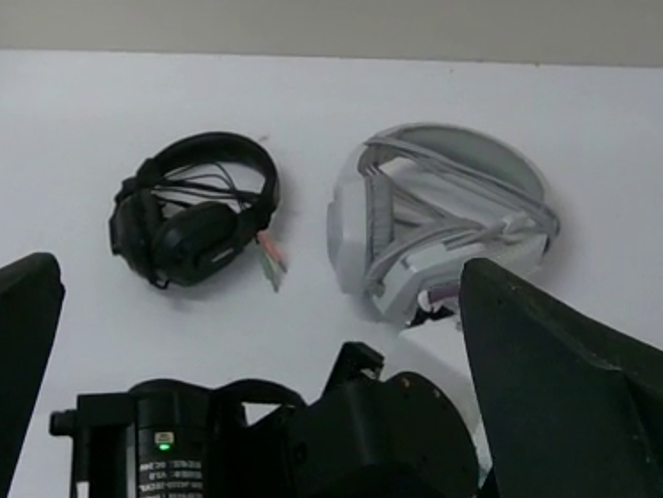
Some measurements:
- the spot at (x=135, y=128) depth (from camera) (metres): 0.81
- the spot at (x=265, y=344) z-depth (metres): 0.62
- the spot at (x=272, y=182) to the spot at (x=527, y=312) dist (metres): 0.58
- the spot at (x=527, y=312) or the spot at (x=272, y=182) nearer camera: spot at (x=527, y=312)
